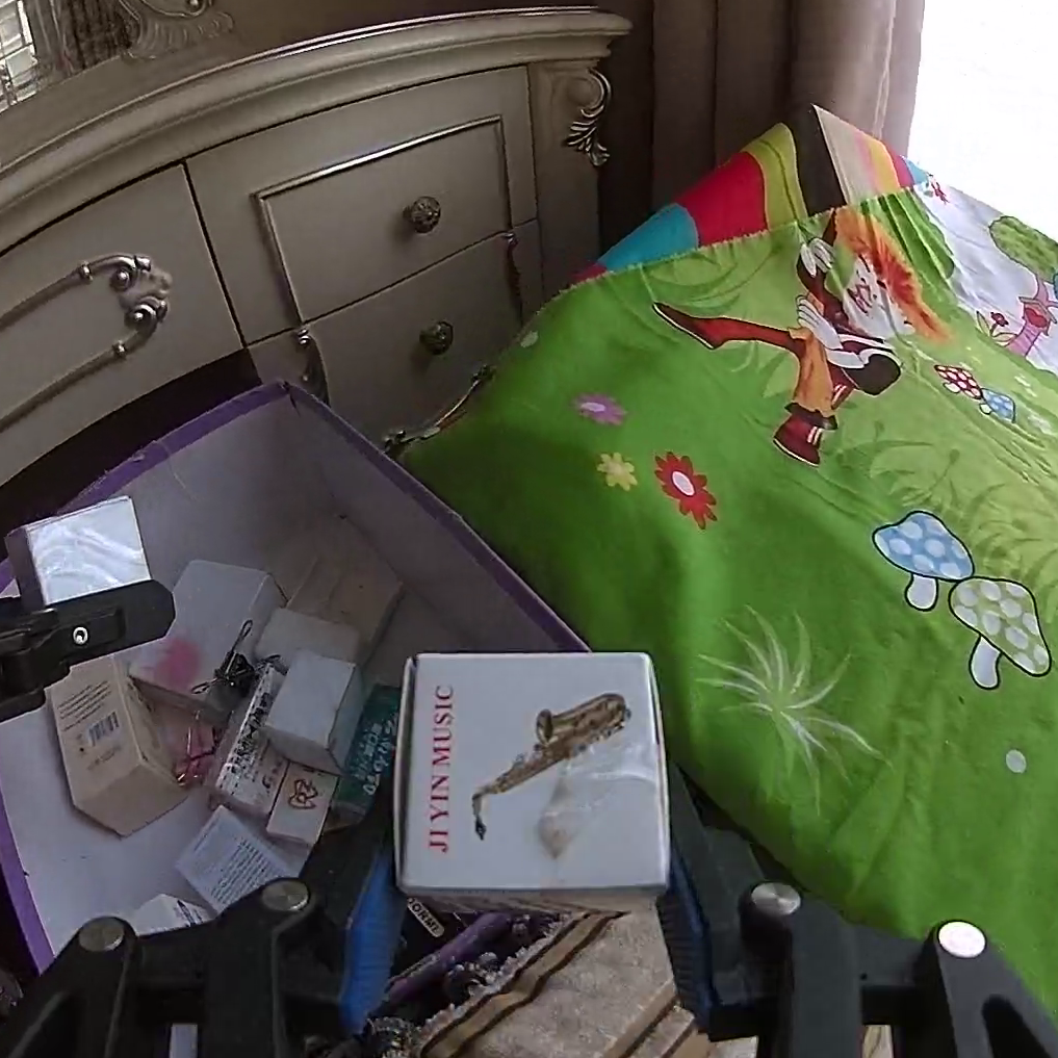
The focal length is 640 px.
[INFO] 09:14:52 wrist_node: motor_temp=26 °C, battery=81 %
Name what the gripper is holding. A small white box with a saxophone picture
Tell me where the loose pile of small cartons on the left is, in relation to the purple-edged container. The small cartons are inside the purple-edged container.
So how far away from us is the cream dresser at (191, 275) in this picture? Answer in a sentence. It's about 0.337 m away.
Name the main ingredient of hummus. Chickpeas
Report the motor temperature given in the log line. 26 °C
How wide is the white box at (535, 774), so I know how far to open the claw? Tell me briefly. About 0.041 m.
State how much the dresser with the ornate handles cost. The photo can't show what the dresser cost, so I can't tell.
